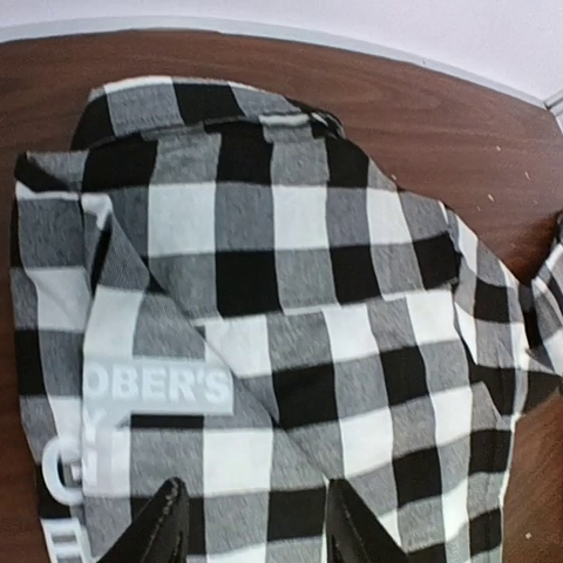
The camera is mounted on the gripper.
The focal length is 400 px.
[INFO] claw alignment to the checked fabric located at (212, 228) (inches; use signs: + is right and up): -1.0, 1.1
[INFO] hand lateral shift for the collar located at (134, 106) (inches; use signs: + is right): -2.6
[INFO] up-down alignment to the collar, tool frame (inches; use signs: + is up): 3.9
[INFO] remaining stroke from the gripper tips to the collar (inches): 6.0
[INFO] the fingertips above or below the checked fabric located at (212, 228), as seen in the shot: below
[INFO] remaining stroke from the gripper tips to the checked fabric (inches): 6.1
